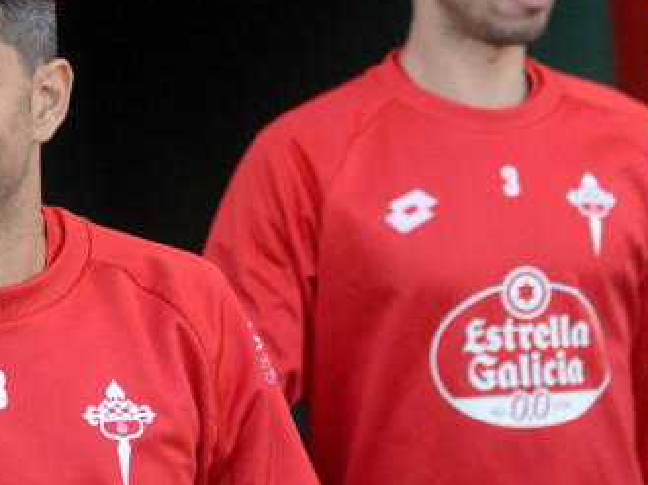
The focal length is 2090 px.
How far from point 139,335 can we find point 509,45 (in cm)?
106

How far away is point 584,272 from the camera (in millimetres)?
2913

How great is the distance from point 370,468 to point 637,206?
53cm

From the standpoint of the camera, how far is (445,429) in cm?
286

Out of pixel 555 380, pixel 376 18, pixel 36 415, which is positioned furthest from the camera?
pixel 376 18

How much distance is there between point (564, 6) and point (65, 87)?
2.04 metres

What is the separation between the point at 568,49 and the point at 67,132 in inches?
101

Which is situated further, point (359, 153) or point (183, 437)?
point (359, 153)

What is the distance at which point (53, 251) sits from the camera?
2163 mm

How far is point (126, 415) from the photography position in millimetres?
2059

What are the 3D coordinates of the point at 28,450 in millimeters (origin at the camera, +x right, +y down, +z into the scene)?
(-286, 202, 2013)

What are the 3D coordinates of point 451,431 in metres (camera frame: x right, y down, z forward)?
(0.17, 0.26, 2.86)

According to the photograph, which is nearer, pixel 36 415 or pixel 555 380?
pixel 36 415

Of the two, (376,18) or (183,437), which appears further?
(376,18)

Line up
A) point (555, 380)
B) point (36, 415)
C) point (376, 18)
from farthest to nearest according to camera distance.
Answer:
1. point (376, 18)
2. point (555, 380)
3. point (36, 415)

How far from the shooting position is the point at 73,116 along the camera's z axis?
6320 millimetres

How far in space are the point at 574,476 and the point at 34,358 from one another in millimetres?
1063

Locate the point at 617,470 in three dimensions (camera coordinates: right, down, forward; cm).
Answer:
(40, 32, 294)

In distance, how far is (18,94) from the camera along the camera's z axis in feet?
6.79

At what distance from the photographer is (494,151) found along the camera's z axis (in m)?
2.96

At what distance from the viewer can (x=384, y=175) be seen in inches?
115

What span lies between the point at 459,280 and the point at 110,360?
86cm

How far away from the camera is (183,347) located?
2.14 meters
